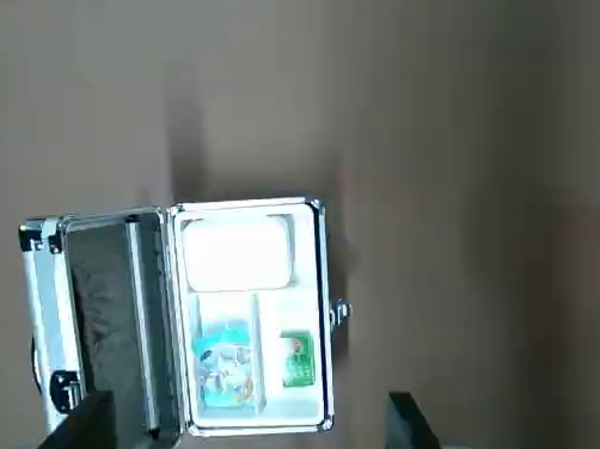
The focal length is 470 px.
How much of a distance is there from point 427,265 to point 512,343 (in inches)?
6.11

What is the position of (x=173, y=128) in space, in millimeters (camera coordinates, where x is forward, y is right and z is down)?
(583, -159, -121)

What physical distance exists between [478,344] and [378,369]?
13.6cm

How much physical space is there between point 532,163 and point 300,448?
1.575ft

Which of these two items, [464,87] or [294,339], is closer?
[294,339]

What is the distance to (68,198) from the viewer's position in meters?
0.59

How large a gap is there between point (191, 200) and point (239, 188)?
0.207 ft

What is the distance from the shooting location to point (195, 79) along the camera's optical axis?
0.58m

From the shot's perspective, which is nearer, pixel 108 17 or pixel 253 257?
pixel 253 257

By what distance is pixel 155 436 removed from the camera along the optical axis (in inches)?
18.54

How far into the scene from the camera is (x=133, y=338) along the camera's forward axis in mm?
449

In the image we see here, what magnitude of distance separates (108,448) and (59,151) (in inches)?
21.32

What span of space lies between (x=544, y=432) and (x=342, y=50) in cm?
56.9

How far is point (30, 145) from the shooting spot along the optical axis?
1.903 ft

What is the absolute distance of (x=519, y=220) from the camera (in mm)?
601

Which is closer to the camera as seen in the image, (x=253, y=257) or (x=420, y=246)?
(x=253, y=257)

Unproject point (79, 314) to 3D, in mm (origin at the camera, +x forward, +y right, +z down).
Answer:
(361, -177, 72)

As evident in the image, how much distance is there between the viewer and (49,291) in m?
0.31

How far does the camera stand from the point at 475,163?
594 millimetres

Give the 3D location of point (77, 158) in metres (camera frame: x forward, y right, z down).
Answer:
(0.582, -0.285, -0.085)

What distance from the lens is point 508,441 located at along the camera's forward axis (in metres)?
0.62
